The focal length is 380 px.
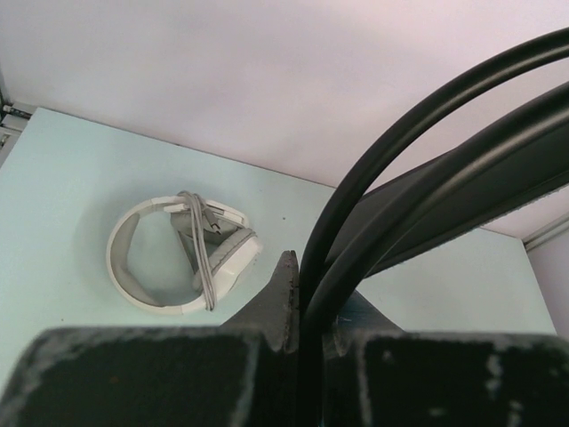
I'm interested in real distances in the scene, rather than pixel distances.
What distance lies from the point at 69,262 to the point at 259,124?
0.362 meters

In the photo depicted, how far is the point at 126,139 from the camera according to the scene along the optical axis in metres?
0.690

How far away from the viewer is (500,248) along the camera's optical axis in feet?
2.982

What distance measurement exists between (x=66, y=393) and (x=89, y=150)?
69.8cm

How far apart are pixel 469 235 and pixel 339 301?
3.035 ft

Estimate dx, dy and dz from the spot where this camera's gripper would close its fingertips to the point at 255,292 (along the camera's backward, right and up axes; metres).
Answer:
(-0.471, -0.056, -0.108)

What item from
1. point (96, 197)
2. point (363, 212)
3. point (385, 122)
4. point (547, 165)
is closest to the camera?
point (547, 165)

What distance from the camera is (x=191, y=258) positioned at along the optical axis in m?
0.573

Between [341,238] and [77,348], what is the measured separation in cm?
7.8

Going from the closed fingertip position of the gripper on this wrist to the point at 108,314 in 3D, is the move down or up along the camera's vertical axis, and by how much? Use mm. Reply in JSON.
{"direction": "down", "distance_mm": 116}

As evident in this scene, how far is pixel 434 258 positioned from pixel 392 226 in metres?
0.798

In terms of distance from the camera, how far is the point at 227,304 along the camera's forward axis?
1.936 feet

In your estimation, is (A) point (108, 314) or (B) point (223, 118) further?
(B) point (223, 118)

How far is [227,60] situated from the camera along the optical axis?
23.06 inches

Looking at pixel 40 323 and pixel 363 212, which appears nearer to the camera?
pixel 363 212

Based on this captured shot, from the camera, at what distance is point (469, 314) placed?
754 millimetres

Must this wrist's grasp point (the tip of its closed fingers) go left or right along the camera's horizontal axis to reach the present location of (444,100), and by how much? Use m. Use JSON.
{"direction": "right", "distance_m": 0.026}

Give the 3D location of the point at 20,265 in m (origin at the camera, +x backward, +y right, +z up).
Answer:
(-0.525, -0.341, -0.068)

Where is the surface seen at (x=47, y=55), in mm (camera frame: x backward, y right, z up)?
(-595, -349, 234)

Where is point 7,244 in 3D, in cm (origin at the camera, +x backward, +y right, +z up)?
(-53.3, -36.3, -4.0)

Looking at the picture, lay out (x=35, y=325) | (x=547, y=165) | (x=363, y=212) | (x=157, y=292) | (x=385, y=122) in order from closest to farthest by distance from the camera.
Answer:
(x=547, y=165), (x=363, y=212), (x=35, y=325), (x=157, y=292), (x=385, y=122)

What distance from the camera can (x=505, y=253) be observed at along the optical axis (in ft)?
2.973

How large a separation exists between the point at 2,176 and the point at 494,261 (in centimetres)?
96.8

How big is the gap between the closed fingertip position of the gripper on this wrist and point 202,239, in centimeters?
40.2

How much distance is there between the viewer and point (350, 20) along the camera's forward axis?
0.526 m

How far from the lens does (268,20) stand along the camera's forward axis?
1.751 ft

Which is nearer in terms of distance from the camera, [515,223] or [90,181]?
[90,181]
